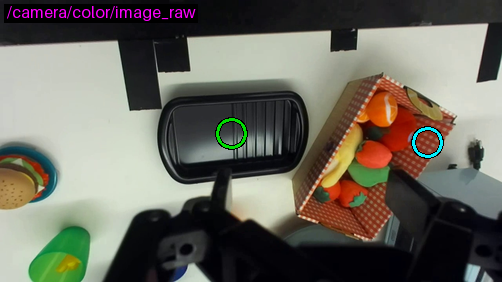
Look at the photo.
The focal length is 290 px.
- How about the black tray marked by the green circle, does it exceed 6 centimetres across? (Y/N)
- Y
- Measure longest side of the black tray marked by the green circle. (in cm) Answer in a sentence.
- Lengthwise, the black tray marked by the green circle comes in at around 25.8 centimetres.
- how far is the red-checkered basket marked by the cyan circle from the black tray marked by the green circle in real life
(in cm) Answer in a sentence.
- As the crow flies, the black tray marked by the green circle to the red-checkered basket marked by the cyan circle is 34.7 centimetres.
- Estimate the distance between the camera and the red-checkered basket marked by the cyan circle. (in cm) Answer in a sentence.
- From where the picture was taken, the red-checkered basket marked by the cyan circle is about 50.8 centimetres away.
